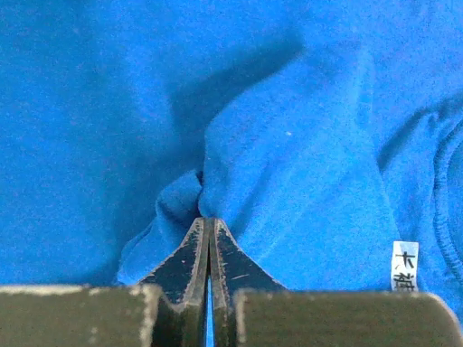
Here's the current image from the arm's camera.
Sliding the blue cloth at (104, 107) straight sideways out of the frame, which way is the shorter trip, right or left?

left

Would rotating the camera to the right push the white label at (405, 252) further from the centre of view?

no

If air were blown at the white label at (405, 252) from the outside inward toward the photo's middle, which way would the white label at (405, 252) be pushed, right or left?

left

